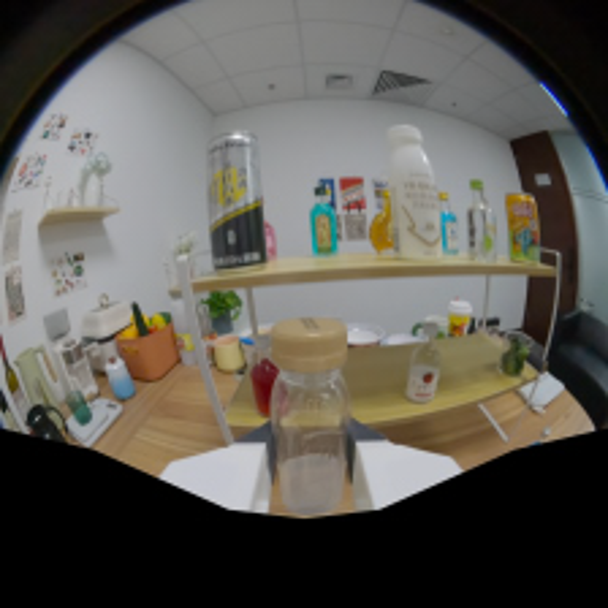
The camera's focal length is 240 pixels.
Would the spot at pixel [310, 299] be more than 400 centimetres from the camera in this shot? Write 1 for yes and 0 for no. 0
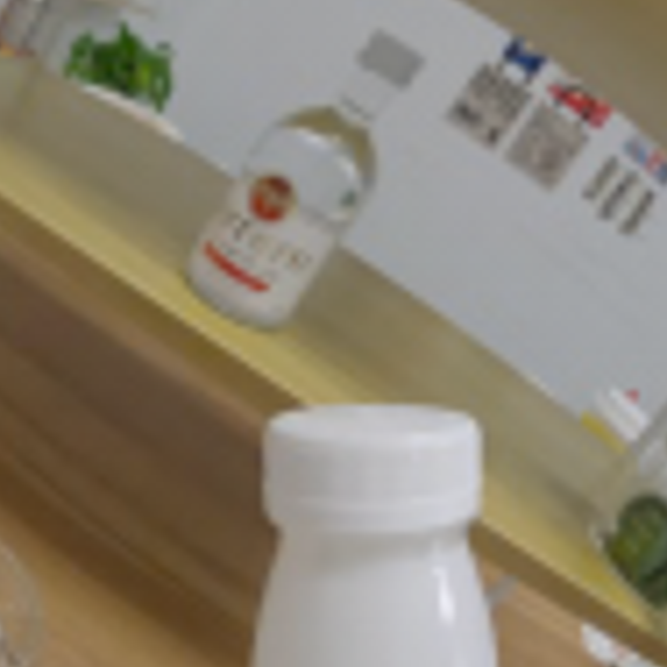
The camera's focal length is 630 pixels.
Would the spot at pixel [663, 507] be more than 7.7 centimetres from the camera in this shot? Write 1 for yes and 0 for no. 1
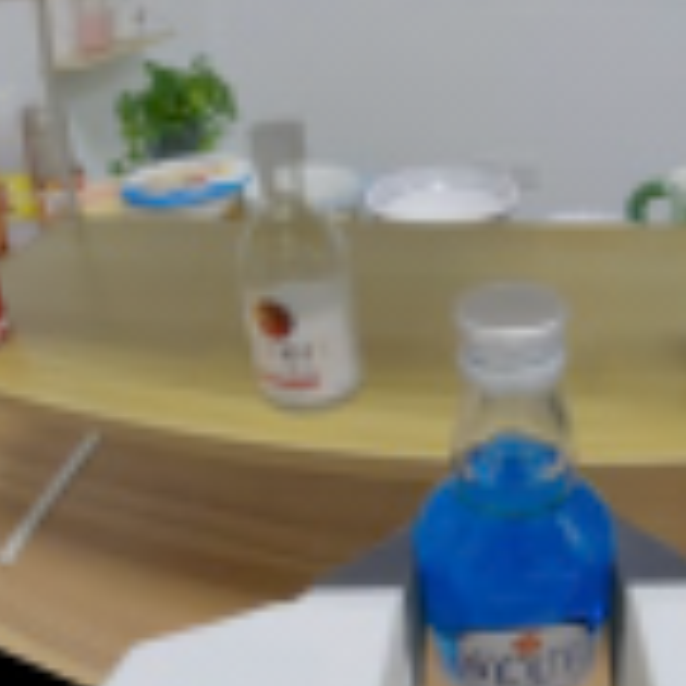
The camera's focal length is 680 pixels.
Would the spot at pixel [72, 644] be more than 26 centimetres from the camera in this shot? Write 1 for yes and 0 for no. 1
